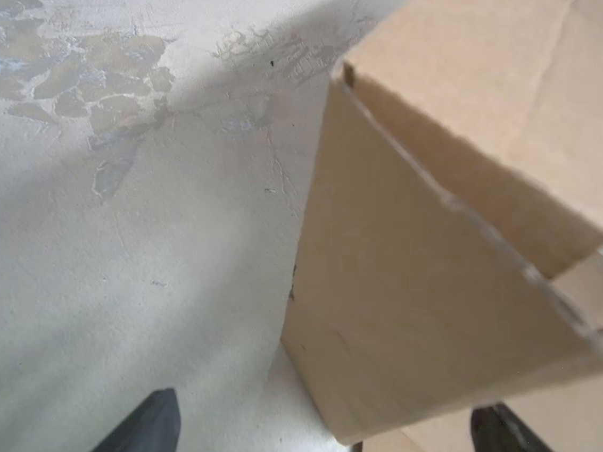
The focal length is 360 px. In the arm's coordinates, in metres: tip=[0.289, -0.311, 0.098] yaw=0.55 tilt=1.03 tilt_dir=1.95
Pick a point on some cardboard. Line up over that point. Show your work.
Cardboard: pixel (467, 191)
Where the gripper would land: (266, 422)
Offset right in the picture: about 0.008 m
Offset up in the picture: about 0.028 m
Picture right, in the arm's axes = (cos(yaw), sin(yaw)) = (cos(0.55), sin(0.55)) = (0.853, 0.523)
Picture up, in the arm's axes = (-sin(yaw), cos(yaw)) = (-0.523, 0.853)
Move = offset right * picture right + offset up * picture up = 0.008 * (0.853, 0.523) + 0.028 * (-0.523, 0.853) = (-0.008, 0.028) m
Target = tip + move = (0.289, -0.311) + (-0.008, 0.028) = (0.281, -0.283) m
Distance to move = sqrt((-0.008)^2 + 0.028^2) = 0.029 m
Lined up already (within 0.02 m)? 0.029 >= 0.02, so no
